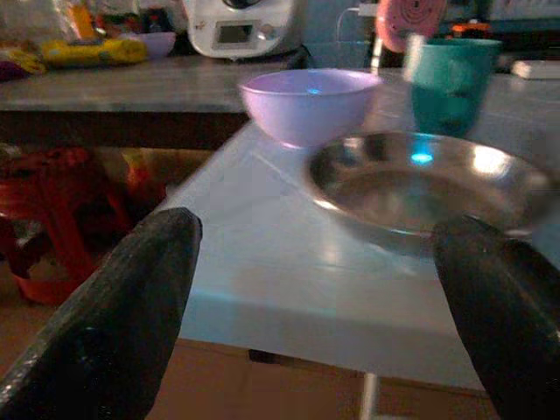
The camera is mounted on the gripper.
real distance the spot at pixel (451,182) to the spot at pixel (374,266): 120 mm
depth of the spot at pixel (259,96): 331 mm
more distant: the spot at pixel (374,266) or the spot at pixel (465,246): The spot at pixel (374,266)
